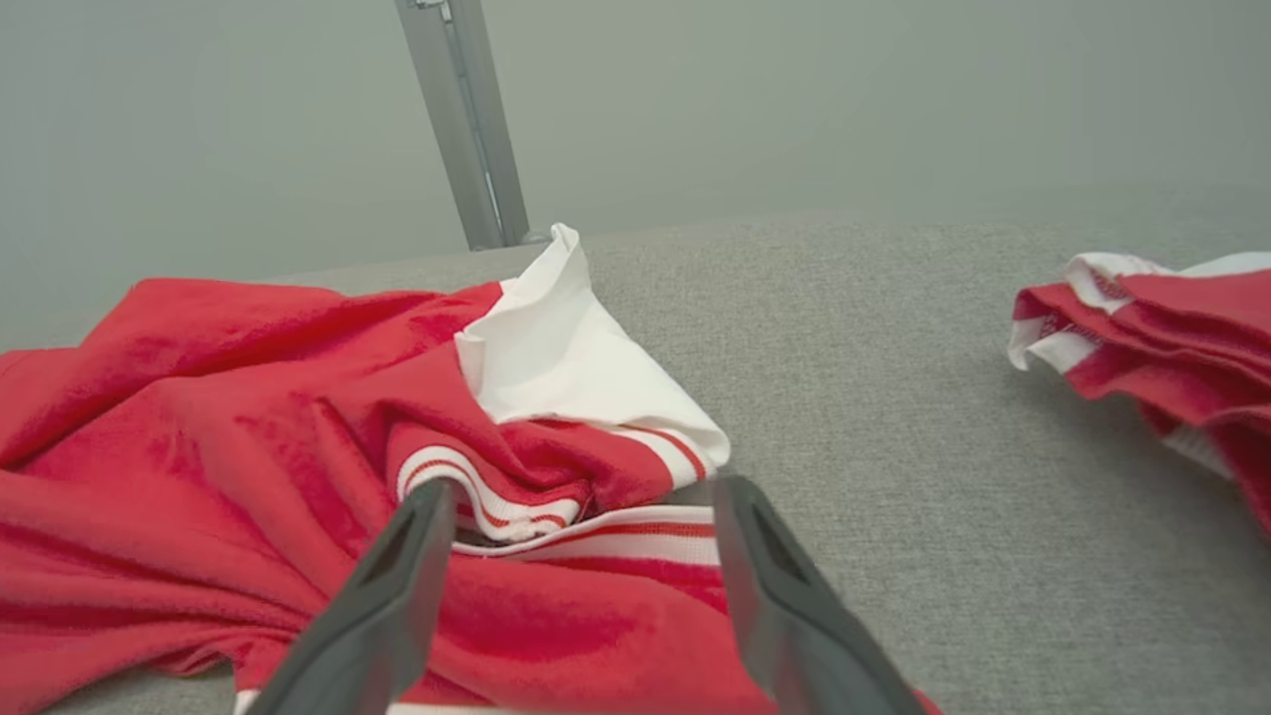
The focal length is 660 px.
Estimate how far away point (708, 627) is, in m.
0.15
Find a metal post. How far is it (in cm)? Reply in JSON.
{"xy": [461, 101], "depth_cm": 64.3}
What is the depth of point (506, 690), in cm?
14.9
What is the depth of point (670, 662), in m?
0.14
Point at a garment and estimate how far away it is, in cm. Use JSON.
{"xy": [107, 501], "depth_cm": 22.5}
